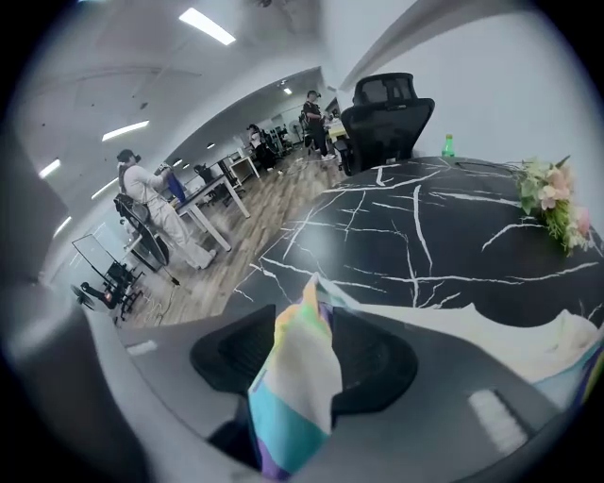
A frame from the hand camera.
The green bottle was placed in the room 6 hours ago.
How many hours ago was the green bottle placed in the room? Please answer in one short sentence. The green bottle was placed there 6 hours ago.
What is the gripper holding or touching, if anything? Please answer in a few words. A piece of multicoloured fabric
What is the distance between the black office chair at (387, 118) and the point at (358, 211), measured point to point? approximately 70.9 centimetres
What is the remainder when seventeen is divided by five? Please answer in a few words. The remainder is two
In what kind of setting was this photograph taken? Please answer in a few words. An indoor office or workshop
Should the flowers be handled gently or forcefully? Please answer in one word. Gently
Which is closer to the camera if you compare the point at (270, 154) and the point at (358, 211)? the point at (358, 211)
